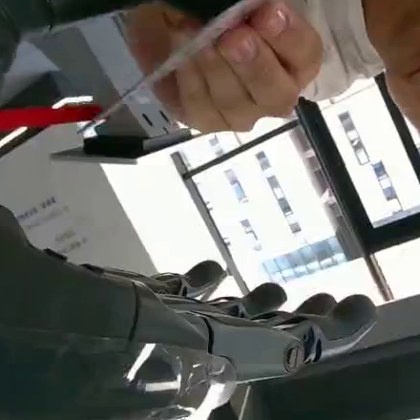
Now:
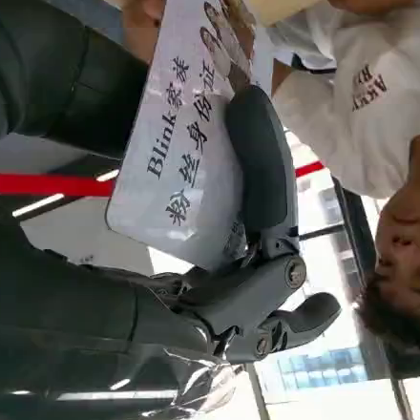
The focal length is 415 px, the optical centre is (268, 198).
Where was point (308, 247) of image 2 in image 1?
[270, 151]
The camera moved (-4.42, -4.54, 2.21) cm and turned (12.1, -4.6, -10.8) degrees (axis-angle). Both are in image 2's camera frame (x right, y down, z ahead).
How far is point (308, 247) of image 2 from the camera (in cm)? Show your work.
Match in image 1: (270, 151)
Lens distortion: small
With the camera's turn undone = (270, 151) rotated by (-12.1, 4.6, 10.8) degrees = (304, 243)
Shift in x = 304 - 308 = -4 px, too small to triangulate
Estimated depth ≈ 377.0 cm
